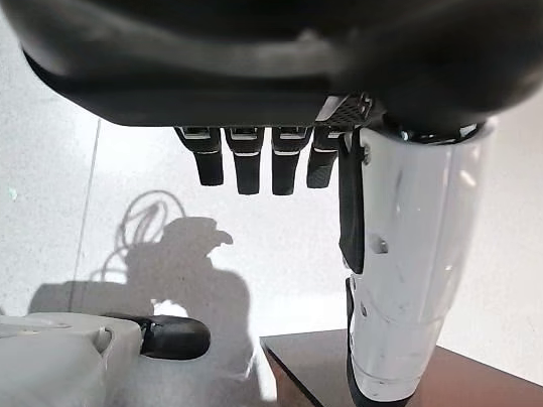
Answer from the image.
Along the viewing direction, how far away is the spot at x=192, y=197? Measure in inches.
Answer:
Approximately 22.9 in.
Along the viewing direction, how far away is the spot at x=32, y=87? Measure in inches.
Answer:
Approximately 21.6 in.
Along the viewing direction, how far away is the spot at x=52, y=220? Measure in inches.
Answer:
Approximately 20.0 in.
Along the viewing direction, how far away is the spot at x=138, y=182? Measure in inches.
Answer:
Approximately 22.1 in.
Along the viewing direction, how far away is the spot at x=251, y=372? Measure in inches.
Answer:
Approximately 21.2 in.
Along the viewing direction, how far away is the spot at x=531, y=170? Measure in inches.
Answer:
Approximately 33.0 in.
